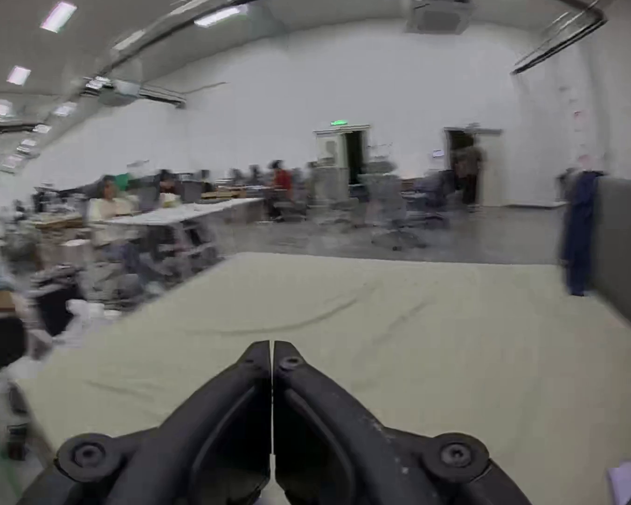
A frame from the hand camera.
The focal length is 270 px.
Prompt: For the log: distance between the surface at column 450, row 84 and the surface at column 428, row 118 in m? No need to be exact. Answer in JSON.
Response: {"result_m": 1.2}

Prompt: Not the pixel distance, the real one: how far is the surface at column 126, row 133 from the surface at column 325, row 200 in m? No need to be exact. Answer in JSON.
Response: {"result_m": 10.0}

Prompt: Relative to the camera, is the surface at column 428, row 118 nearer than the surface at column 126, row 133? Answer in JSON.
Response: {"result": true}

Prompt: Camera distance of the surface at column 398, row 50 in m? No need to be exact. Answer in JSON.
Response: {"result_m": 5.5}

